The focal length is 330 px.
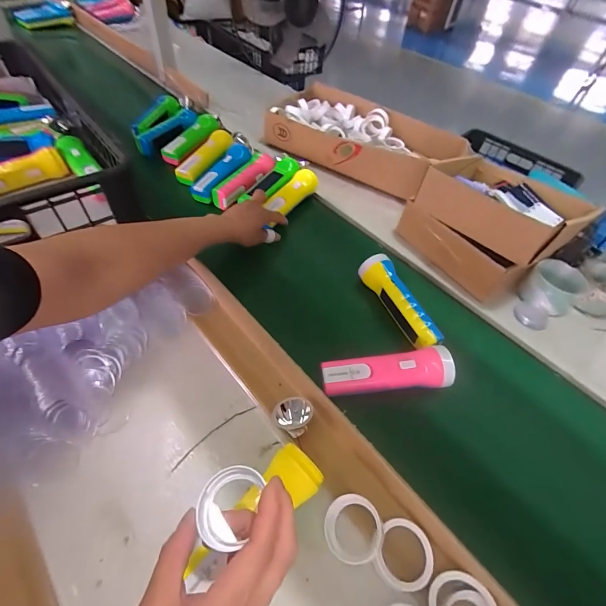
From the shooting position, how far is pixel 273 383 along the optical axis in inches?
16.40

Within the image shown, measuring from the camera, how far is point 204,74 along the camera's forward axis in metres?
1.12

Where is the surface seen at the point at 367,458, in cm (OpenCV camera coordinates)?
(6.6, 15.7, 33.9)

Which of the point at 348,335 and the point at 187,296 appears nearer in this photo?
the point at 187,296

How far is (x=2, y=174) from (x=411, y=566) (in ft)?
2.54

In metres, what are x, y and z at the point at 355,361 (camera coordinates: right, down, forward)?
(0.066, 0.073, 0.420)

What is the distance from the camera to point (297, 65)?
1.67m

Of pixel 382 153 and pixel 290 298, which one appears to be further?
pixel 382 153

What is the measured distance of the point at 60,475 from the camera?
0.33 m

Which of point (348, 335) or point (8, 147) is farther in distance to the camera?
point (8, 147)

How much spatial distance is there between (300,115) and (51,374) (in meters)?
0.69

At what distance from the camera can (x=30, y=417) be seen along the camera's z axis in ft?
1.16

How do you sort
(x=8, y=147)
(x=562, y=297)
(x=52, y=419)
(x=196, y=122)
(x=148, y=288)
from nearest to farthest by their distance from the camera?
1. (x=52, y=419)
2. (x=148, y=288)
3. (x=562, y=297)
4. (x=8, y=147)
5. (x=196, y=122)

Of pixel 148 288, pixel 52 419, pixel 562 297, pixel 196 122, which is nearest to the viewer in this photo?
pixel 52 419

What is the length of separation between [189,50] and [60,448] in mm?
1282

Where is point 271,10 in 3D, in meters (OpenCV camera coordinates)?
(-0.090, -0.848, 0.970)

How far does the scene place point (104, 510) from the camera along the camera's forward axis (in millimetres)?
322

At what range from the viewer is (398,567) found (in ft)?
1.01

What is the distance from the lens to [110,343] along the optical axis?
0.40 m

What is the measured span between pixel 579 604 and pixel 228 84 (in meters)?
1.39

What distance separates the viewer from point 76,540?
306 millimetres

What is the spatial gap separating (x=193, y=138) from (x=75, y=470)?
2.074ft

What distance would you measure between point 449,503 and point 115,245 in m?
0.47
